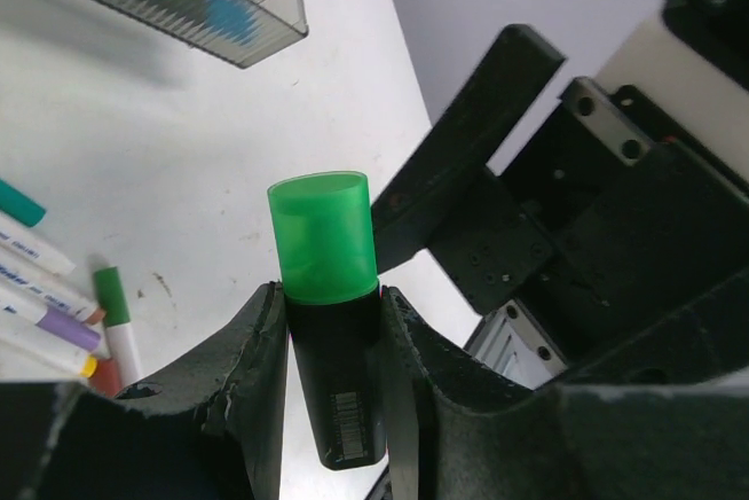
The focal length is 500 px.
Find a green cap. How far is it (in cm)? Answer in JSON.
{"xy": [318, 202], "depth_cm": 12.3}
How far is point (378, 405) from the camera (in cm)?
14.4
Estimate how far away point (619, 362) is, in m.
0.14
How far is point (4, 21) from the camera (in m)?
0.25
